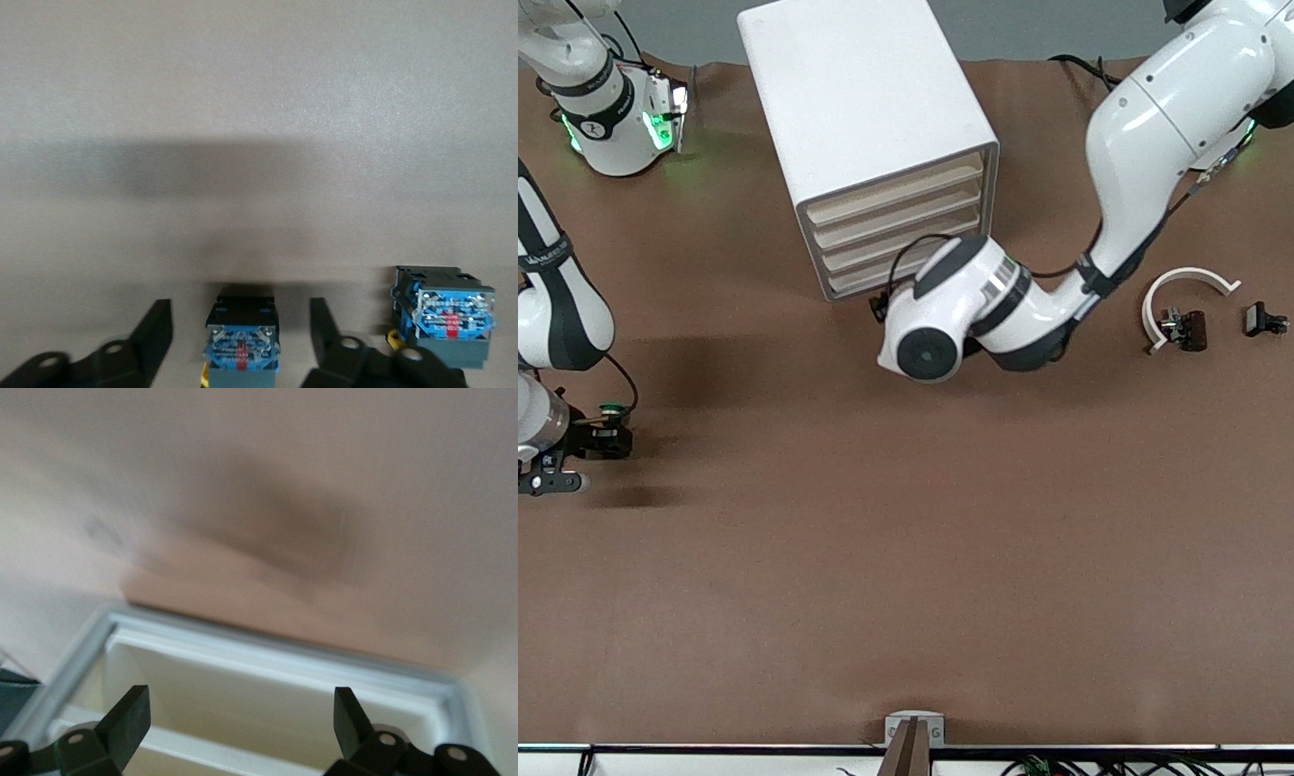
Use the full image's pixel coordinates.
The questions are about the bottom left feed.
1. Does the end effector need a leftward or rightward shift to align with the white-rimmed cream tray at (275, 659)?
right
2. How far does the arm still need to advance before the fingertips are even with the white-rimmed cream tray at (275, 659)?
around 0.065 meters
